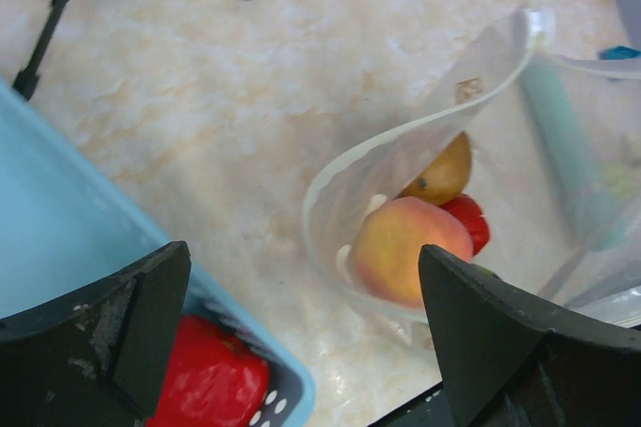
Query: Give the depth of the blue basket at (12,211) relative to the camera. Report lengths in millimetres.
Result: 256 mm.
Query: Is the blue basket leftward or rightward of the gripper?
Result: Left.
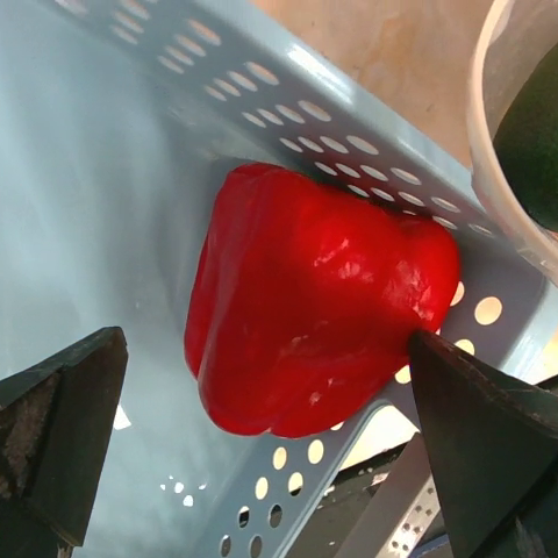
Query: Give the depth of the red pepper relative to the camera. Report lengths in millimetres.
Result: 131 mm.
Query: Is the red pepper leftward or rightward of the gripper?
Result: Right.
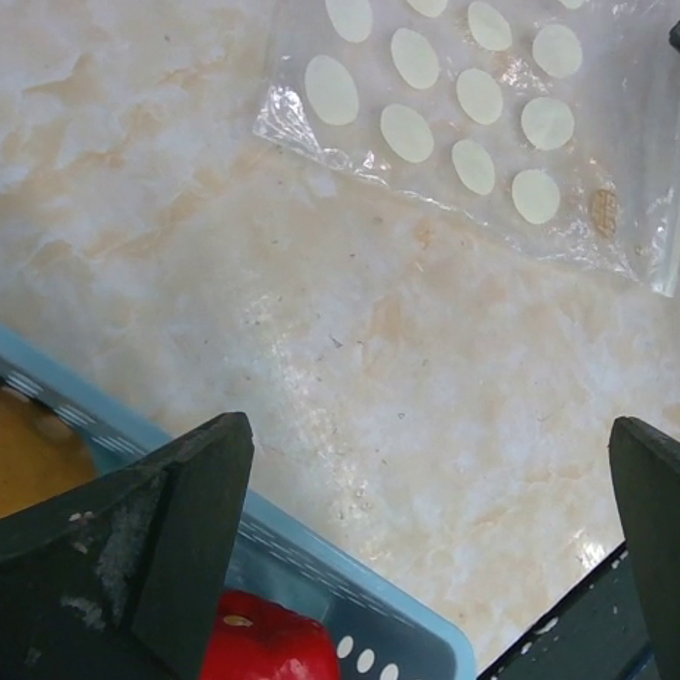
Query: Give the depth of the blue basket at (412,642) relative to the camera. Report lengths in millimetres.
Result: 216 mm.
